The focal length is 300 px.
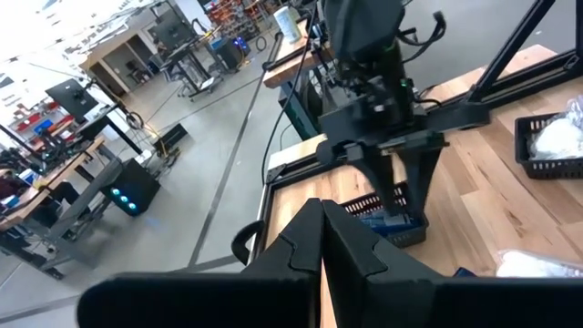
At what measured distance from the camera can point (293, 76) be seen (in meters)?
1.742

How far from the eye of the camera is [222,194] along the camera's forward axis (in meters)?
2.876

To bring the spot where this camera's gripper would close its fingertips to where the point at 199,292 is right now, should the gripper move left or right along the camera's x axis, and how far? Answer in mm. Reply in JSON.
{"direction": "left", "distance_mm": 21}

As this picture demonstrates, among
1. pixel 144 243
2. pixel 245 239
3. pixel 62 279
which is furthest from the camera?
pixel 62 279

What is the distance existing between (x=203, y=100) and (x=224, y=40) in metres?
1.280

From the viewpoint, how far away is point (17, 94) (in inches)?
152.86

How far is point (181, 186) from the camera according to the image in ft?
11.573

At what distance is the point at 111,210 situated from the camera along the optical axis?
4026mm

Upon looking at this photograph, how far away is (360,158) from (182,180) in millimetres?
3614

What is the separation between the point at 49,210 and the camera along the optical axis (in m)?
2.986

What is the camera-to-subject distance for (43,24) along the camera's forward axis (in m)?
4.468

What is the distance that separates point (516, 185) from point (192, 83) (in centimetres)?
641.3

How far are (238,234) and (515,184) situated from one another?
54.8 cm

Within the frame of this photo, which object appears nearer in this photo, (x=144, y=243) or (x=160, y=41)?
(x=144, y=243)

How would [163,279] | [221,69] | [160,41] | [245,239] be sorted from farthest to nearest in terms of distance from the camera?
[221,69], [160,41], [245,239], [163,279]

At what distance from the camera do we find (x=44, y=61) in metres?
4.270

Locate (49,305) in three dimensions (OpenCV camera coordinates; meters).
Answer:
(-2.407, 1.373, 2.882)

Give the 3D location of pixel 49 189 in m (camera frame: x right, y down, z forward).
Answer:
(-2.382, 0.220, 2.849)

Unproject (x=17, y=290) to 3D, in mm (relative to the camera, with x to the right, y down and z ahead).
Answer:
(-3308, 1483, 3512)

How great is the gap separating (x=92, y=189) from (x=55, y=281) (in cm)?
109.2

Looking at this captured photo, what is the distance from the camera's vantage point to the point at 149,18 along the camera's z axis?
18.064 feet

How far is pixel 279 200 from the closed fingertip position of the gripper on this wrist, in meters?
0.677

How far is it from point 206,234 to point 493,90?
231.1cm

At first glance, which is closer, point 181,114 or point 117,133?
point 117,133

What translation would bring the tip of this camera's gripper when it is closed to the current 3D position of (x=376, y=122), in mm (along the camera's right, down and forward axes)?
(67, -60, 163)

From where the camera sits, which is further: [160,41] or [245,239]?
[160,41]

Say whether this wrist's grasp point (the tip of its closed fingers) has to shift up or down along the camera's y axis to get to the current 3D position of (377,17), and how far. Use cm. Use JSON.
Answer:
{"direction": "up", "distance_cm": 14.0}
